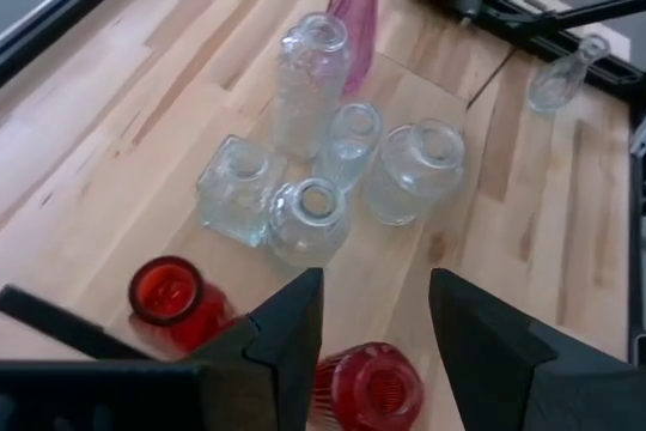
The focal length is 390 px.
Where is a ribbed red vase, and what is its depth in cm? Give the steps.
Position in the image: (183, 310)
Opposite edges: (150, 335), (201, 278)
Size in the image = sqrt((201 - 150)**2 + (335 - 278)**2) = 76 px
Actual size ~ 4.0 cm
Depth = focal length * actual size / size in the image = 390 * 4.0 / 76 = 20.5 cm
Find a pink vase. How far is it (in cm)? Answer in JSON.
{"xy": [361, 42], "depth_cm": 39.4}
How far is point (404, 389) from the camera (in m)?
0.20
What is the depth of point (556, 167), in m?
0.54
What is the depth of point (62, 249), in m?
0.34
